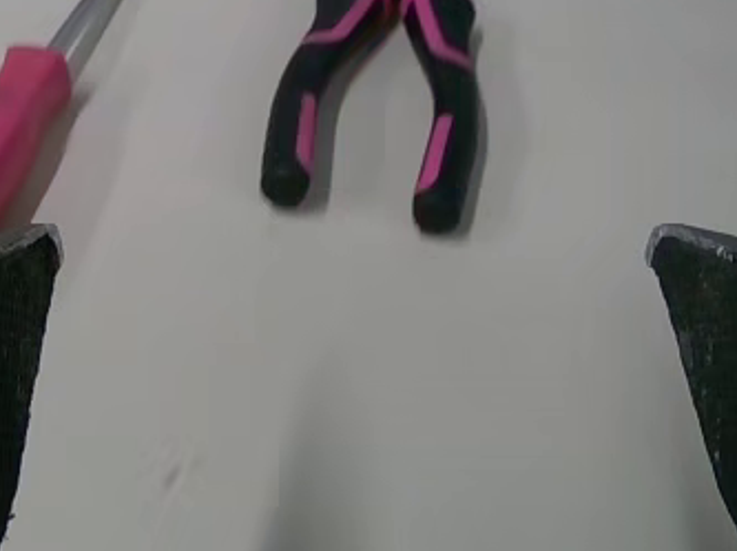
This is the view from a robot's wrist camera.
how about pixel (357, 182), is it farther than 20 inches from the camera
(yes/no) no
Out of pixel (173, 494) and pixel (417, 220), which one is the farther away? pixel (417, 220)
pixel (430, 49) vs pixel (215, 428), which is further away pixel (430, 49)
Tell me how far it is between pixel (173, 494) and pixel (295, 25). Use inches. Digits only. 6.2
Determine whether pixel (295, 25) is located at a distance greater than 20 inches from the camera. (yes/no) no
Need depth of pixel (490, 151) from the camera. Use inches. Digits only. 9.4
